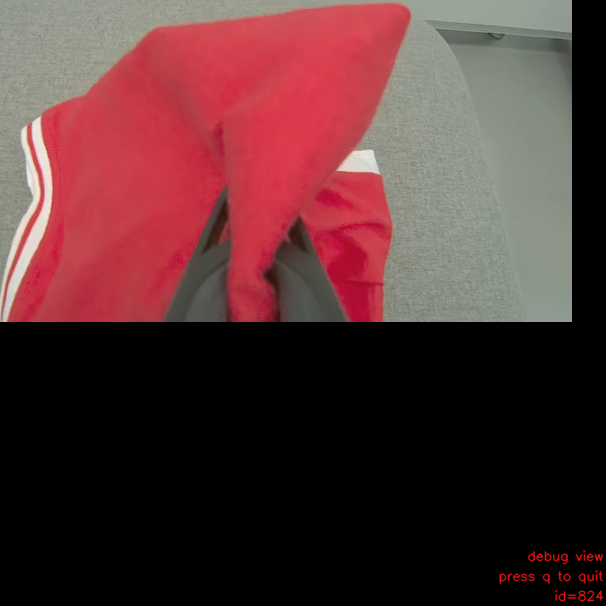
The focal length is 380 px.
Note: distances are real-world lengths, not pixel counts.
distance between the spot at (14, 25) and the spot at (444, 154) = 319 millimeters
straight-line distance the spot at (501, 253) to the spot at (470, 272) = 26 millimeters
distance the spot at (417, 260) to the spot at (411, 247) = 8 millimeters
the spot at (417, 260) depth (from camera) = 242 millimeters
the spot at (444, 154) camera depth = 277 millimeters
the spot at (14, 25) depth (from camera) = 253 millimeters
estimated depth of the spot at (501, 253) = 251 millimeters
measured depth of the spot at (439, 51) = 326 millimeters
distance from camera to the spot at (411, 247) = 245 millimeters
